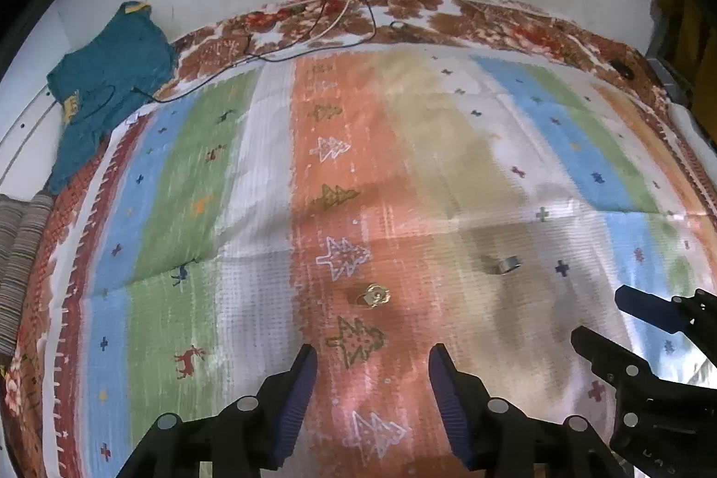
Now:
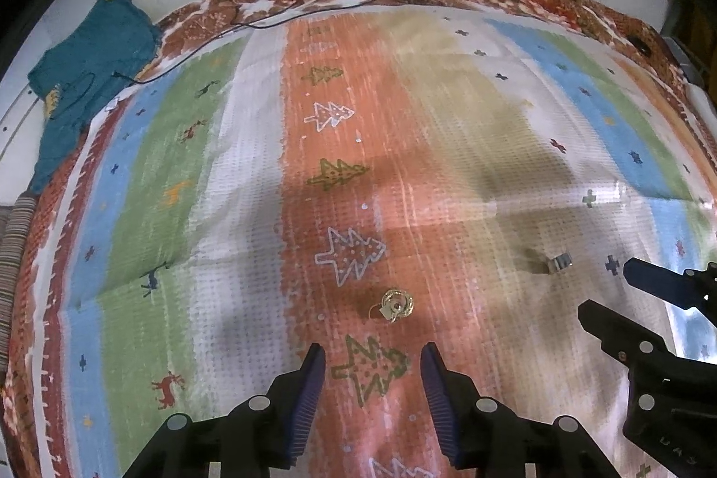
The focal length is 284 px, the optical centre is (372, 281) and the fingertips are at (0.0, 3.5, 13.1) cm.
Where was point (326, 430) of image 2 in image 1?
[319, 386]
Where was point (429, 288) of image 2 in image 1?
[402, 283]
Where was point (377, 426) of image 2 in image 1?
[359, 385]
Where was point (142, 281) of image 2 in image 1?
[173, 273]
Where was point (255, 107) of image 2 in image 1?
[269, 138]
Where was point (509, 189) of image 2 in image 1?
[470, 209]
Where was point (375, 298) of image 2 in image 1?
[361, 290]
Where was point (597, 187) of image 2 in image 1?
[550, 204]
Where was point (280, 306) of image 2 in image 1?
[288, 294]
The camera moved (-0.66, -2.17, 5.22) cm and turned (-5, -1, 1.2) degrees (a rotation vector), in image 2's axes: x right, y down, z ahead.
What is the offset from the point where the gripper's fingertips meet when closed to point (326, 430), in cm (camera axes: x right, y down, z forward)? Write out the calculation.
In image 1: (319, 386)
Lens distortion: too large to triangulate
Depth by eye: about 13.3 cm
Right of the camera: about -2.4 cm
Down from the camera: about 7.8 cm
Offset = (right, down, depth) - fingertips = (-2.4, 7.8, 13.3) - (0.0, 3.5, 13.1) = (-2.4, 4.3, 0.2) cm
Between the fingers? no
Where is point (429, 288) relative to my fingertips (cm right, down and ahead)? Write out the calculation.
In image 1: (402, 283)
Lens distortion: small
With the camera's turn undone = (402, 283) rotated by (5, 1, -1.2) degrees = (407, 257)
Shift in y = 257 - 288 = -31 px
Pixels from centre = 257 - 281 = -24 px
Depth = (focal length * move down - pixels from centre * move ahead) / shift = (284 * (-2.17) - (-24) * 5.22) / (-31) = (-616.28 - (-125.28)) / (-31) = -491 / (-31) = 15.8 cm
Right of the camera = (x - centre x) * depth / focal length = (429 - 372) * 15.8 / 284 = 3.2 cm
Down from the camera = (y - centre y) * depth / focal length = (288 - 281) * 15.8 / 284 = 0.4 cm
Offset = (right, down, depth) - fingertips = (3.2, 0.4, 15.8) - (0.0, 3.5, 13.1) = (3.2, -3.1, 2.7) cm
Between the fingers? no
